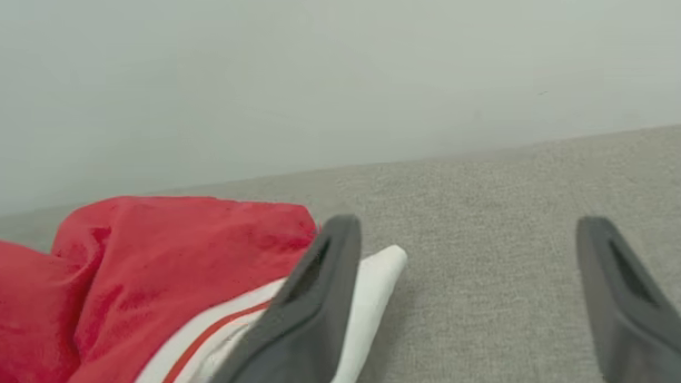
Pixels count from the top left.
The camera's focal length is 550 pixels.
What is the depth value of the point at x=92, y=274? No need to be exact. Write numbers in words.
Twenty-four centimetres.
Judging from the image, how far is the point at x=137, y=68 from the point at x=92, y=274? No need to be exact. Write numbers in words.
Forty-two centimetres.
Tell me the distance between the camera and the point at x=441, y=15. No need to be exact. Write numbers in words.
Fifty-two centimetres.
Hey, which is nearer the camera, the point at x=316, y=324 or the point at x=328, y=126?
The point at x=316, y=324.
